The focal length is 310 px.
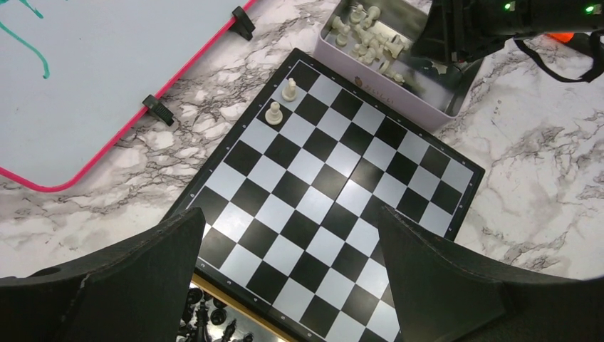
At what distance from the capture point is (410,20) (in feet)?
1.328

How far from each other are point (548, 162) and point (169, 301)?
49.4 centimetres

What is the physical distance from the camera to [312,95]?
37.2 centimetres

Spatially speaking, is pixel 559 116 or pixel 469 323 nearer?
pixel 469 323

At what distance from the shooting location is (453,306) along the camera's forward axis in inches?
2.98

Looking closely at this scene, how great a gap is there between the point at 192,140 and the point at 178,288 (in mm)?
266

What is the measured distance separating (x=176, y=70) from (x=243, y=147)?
0.114m

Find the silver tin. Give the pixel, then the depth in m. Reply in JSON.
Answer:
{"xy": [389, 91], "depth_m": 0.367}

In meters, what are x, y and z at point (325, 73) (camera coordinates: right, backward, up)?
(0.026, -0.384, 0.125)

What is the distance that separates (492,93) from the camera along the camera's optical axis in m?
0.431

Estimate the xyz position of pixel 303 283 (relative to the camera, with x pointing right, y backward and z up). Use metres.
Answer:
(-0.001, -0.320, -0.114)

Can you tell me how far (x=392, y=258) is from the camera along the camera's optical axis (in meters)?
0.125

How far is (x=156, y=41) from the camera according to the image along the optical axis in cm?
31.9

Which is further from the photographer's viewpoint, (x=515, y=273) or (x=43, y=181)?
(x=43, y=181)

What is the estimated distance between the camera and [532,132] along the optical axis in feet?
1.394

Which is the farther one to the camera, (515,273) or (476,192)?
(476,192)

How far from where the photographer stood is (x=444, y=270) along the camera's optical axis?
80mm

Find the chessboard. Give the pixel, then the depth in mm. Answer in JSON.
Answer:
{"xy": [322, 201], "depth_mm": 343}

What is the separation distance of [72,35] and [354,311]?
0.373 metres
